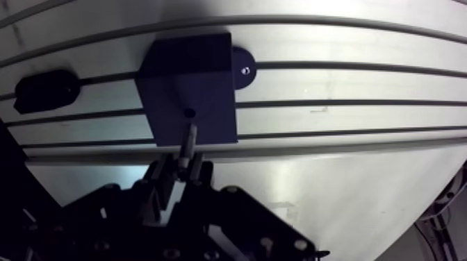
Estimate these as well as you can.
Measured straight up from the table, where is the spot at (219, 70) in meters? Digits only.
0.07
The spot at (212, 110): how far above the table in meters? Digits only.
0.07
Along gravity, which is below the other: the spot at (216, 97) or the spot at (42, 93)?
spot at (42, 93)
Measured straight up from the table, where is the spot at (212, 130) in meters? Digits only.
0.07
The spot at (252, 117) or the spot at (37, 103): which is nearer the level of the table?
spot at (252, 117)
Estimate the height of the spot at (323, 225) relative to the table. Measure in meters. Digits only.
0.00
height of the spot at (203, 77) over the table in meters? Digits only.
0.07
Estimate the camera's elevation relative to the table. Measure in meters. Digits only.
0.24
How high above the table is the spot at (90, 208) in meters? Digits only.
0.18
